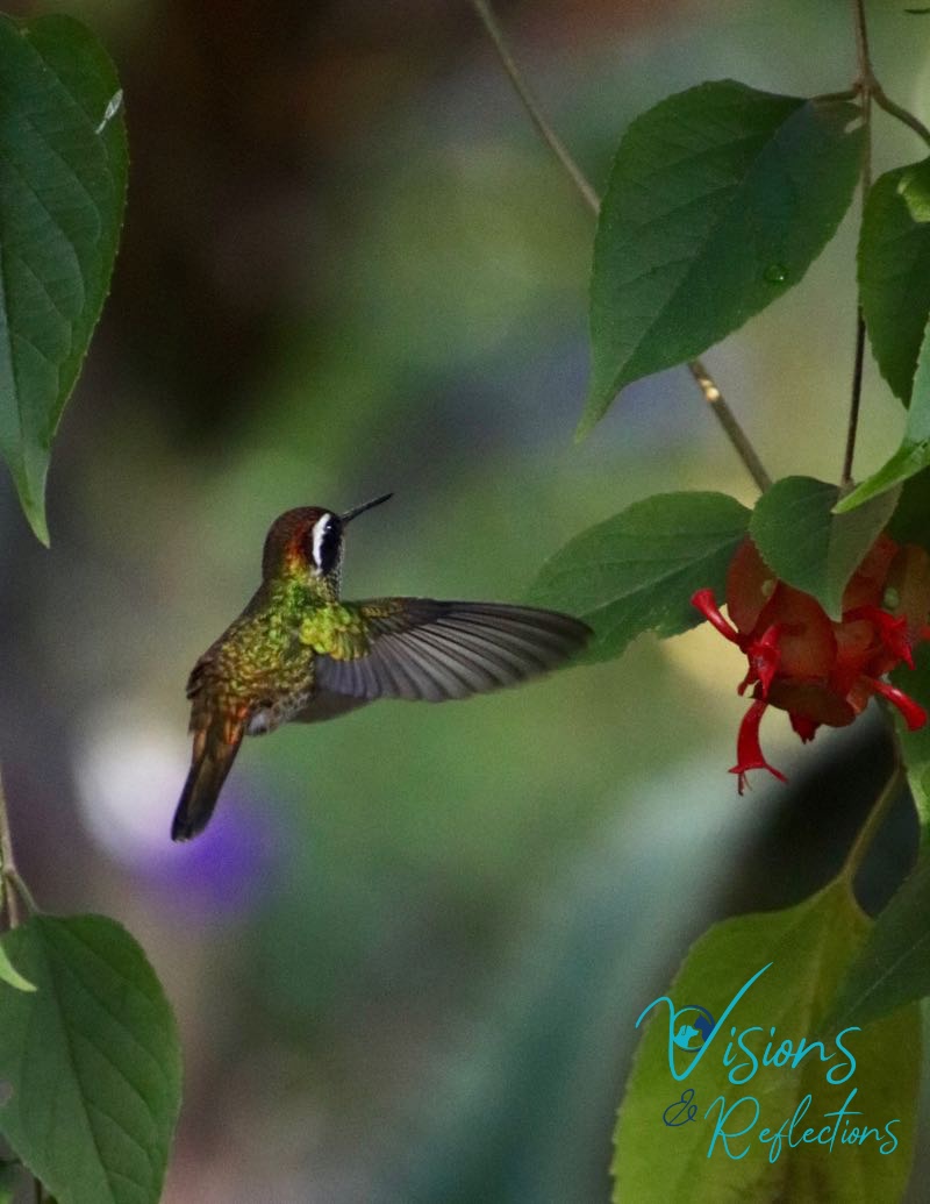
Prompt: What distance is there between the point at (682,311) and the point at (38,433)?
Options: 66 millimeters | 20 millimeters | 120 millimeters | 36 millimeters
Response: 120 millimeters

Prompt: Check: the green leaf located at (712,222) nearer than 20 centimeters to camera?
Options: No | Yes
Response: No

